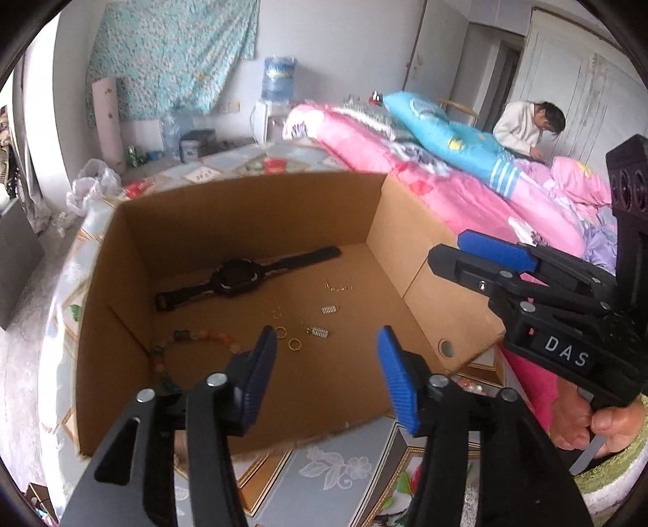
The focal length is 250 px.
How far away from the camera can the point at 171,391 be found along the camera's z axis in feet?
0.557

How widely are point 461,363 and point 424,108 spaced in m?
0.798

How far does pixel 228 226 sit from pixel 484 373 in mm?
336

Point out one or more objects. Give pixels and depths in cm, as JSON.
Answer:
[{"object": "cardboard box", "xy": [251, 211], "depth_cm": 24.4}]

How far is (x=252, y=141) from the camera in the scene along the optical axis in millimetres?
1842

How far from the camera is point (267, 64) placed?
1321 mm

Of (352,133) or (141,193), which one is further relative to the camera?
(352,133)

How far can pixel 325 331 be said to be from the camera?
0.244m

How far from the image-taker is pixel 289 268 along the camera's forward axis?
0.291 meters

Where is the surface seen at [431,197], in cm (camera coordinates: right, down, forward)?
(20.4, -14.5, 43.0)

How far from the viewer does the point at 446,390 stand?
68 millimetres

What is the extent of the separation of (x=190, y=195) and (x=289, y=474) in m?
0.259

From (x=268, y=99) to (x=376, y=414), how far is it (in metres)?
2.025

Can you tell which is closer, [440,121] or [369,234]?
[369,234]

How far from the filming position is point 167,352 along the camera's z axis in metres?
0.194

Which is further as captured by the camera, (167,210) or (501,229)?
(501,229)

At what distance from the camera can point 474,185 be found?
1.790ft

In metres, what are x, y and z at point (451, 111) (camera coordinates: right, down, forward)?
(1.396, -1.786, 2.058)
